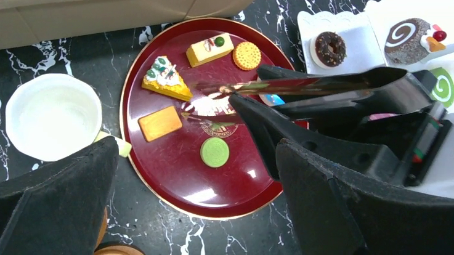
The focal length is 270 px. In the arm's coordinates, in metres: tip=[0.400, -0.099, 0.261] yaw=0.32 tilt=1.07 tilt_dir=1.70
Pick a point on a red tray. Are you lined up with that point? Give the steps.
Red tray: pixel (223, 193)
Going straight down, the gripper lands at: (141, 148)
Error right in the image ~ 0.126 m
Error up in the image ~ -0.066 m
Image right, in the arm's axes = (cos(yaw), sin(yaw)) = (cos(0.32), sin(0.32)) = (0.949, 0.315)
Image up, in the arm's axes = (-sin(yaw), cos(yaw)) = (-0.315, 0.949)
Move = error right * image right + error up * image up = 0.126 * (0.949, 0.315) + (-0.066) * (-0.315, 0.949) = (0.140, -0.023) m
New position = tip + move = (0.400, -0.099) + (0.140, -0.023) = (0.540, -0.122) m
Length of the move = sqrt(0.140**2 + (-0.023)**2) = 0.142 m
Lined up (within 0.02 m)? 0.142 >= 0.02, so no
